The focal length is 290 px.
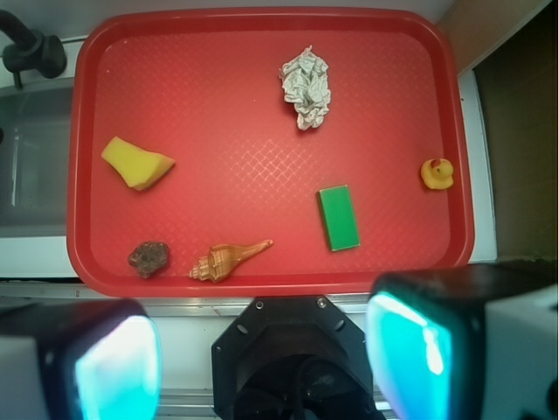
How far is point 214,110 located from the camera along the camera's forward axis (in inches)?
11.81

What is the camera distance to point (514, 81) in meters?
0.26

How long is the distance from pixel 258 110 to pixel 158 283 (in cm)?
20.1

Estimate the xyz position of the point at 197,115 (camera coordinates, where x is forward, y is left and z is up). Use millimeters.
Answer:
(299, 71, 103)

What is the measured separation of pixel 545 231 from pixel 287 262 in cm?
24.5

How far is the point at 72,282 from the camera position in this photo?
0.28 m

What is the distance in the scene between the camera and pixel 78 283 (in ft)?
0.93

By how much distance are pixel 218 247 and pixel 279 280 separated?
0.07 meters

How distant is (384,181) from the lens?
29.8 centimetres

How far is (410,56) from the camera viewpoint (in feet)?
1.02

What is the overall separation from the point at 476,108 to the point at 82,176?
1.424 feet

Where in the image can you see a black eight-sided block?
(288, 346)

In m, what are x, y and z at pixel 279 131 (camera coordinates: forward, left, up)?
(0.300, -0.014, 0.086)

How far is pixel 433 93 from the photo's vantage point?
308 millimetres

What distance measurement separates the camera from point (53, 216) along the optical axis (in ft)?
0.95
